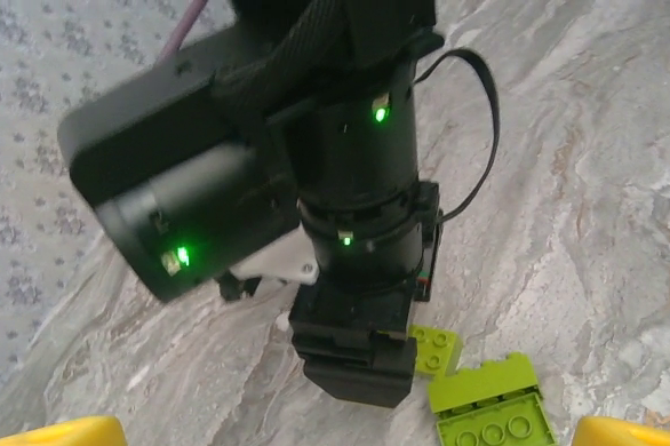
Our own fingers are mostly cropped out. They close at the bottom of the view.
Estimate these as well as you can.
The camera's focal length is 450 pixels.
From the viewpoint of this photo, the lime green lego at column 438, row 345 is 12 inches away.
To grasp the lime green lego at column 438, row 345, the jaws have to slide right.
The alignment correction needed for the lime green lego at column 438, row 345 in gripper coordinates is 2 inches to the right and 4 inches down.
